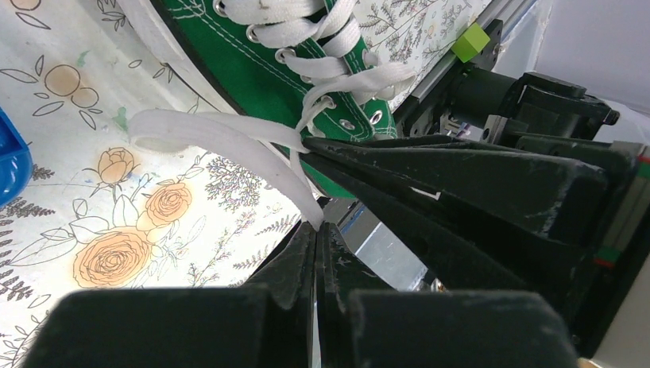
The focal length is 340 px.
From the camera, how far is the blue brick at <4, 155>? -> around 11.6 centimetres
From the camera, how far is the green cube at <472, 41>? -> around 36.2 centimetres
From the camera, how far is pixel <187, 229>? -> around 21.6 centimetres
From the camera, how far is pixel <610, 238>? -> around 9.0 centimetres
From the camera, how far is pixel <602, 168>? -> around 9.1 centimetres
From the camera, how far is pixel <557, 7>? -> around 56.6 centimetres
